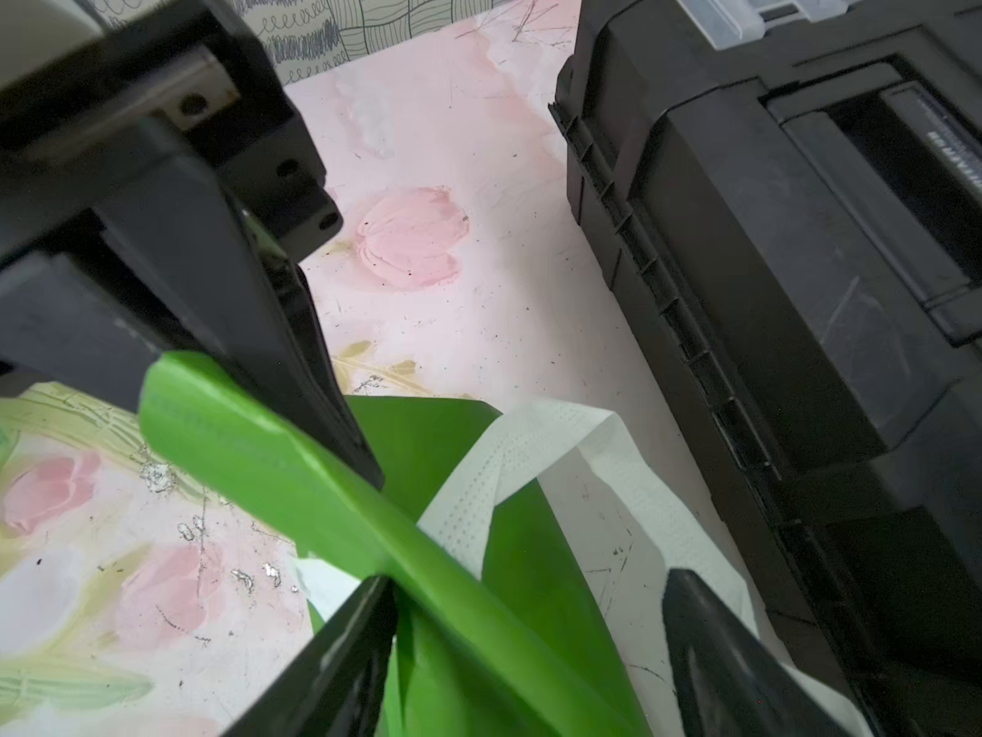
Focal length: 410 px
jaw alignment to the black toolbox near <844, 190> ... 127 millimeters right, 71 millimeters up
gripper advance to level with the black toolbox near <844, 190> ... 115 millimeters
